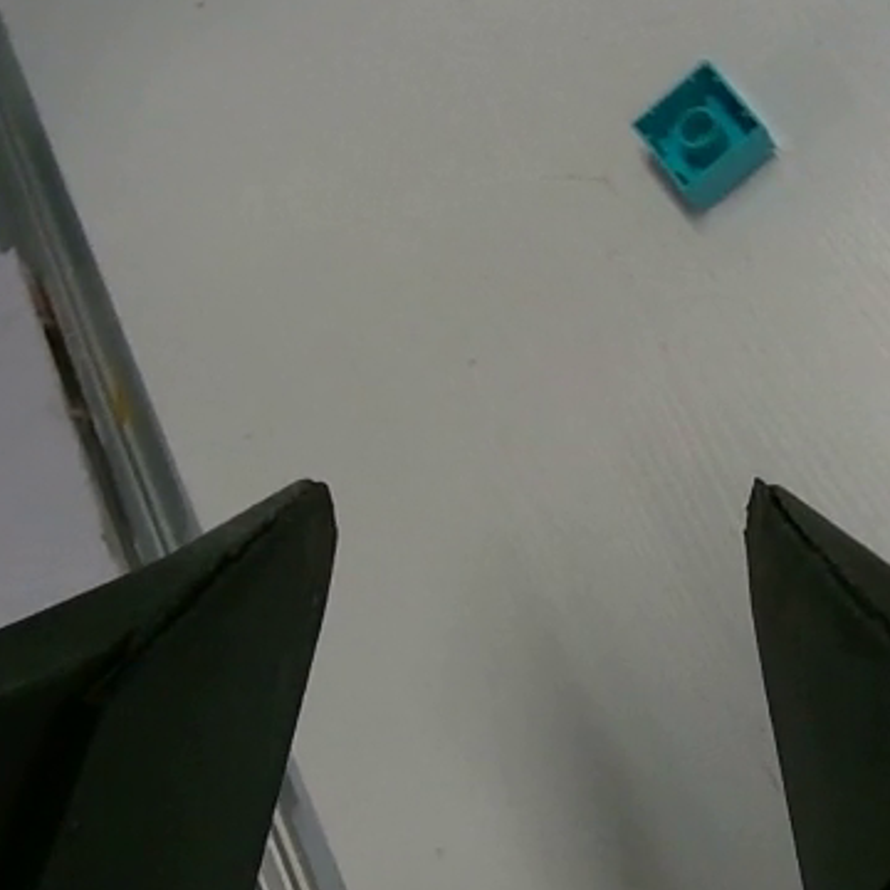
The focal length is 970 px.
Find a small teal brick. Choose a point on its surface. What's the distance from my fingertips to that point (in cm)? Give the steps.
Where the fingertips would meet: at (538, 508), depth: about 14.9 cm
Small teal brick: at (708, 139), depth: about 30.4 cm
Ahead = object depth - fingertip depth = 30.4 - 14.9 = 15.5 cm
Right of the fingertips: about 4.7 cm
Down from the fingertips: about -9.8 cm
Straight-line distance = sqrt(ahead^2 + right^2 + down^2) = sqrt(15.5^2 + 4.7^2 + (-9.8)^2) = 18.9 cm
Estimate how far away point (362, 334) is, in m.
0.368
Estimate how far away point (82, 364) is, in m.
0.423
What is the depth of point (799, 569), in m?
0.117
